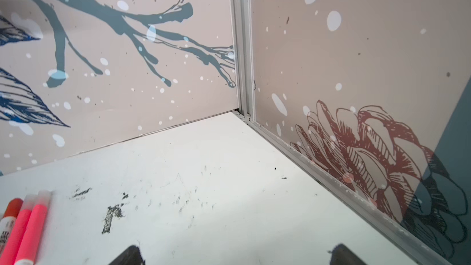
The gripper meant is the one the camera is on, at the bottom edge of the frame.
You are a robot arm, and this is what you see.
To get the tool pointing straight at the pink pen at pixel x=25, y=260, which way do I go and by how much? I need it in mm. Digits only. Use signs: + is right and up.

-233, -116

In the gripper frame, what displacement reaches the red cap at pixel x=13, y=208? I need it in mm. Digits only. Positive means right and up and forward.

-318, -114, 150

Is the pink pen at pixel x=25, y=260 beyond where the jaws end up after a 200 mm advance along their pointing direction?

Nope.

